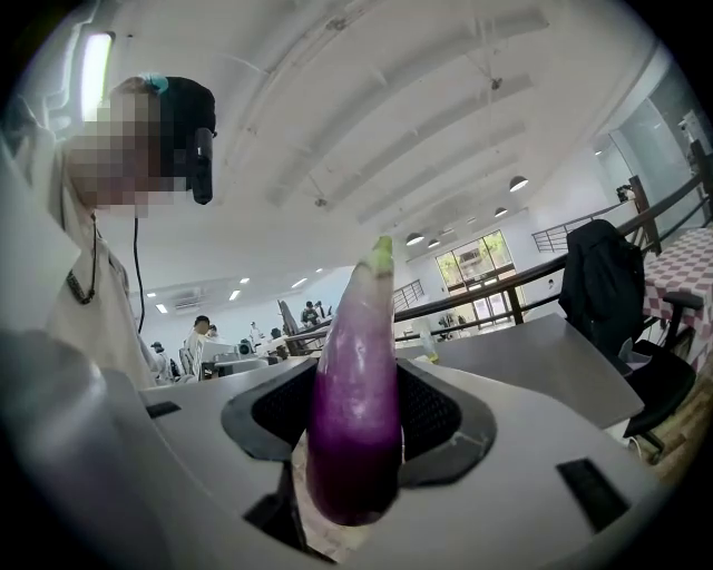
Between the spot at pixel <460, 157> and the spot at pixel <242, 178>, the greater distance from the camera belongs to the spot at pixel <460, 157>.
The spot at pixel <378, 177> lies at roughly 11 feet from the camera.
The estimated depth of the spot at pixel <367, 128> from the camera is 7 feet.
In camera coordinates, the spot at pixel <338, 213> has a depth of 15 feet.
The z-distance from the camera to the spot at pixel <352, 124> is 6 feet.
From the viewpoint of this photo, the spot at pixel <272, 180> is 8 feet away.
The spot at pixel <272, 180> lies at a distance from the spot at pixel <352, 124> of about 5 feet.
